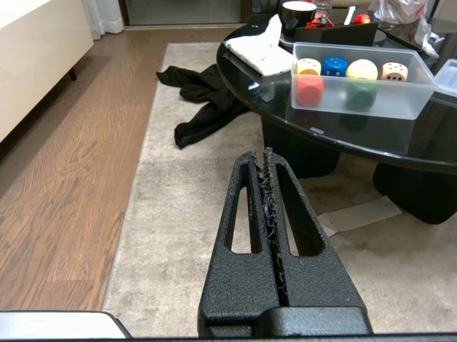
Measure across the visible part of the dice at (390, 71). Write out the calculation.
True size ≈ 4.9 cm
Edge pixels: (382, 70), (407, 73)
Size in the image = √((407 − 382)² + (73 − 70)²) = 25 px
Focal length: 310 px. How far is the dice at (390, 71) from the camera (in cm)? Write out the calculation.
Distance = focal length × true size ÷ size in the image = 310 × 4.9 ÷ 25 = 60.8 cm
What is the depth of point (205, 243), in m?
0.871
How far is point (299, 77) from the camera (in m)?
0.578
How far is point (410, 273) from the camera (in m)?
0.803
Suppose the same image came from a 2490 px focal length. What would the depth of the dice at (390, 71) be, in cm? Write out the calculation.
Distance = focal length × true size ÷ size in the image = 2490 × 4.9 ÷ 25 = 488.0 cm
